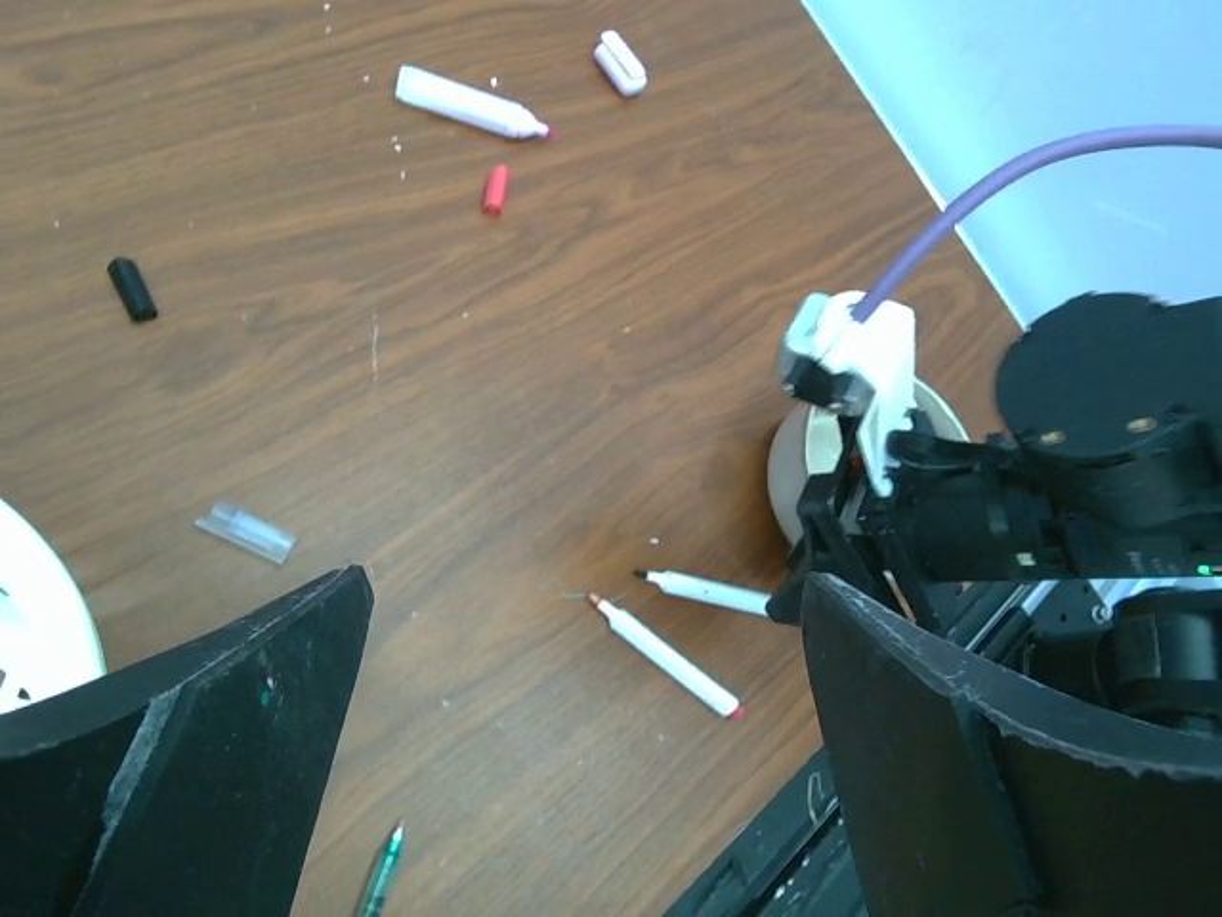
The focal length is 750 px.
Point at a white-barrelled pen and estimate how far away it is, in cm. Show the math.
Position in the image: (625, 625)
Edges: (589, 596), (740, 716)
Apparent size = √((740 − 589)² + (716 − 596)²) = 193 px
Physical size ≈ 11.4 cm
Distance from the camera = focal length × physical size / apparent size = 750 × 11.4 / 193 = 44.3 cm
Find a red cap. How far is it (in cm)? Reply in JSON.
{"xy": [499, 180], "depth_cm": 47.0}
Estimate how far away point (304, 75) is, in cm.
44.6
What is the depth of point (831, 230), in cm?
60.1
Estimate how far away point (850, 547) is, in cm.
31.0
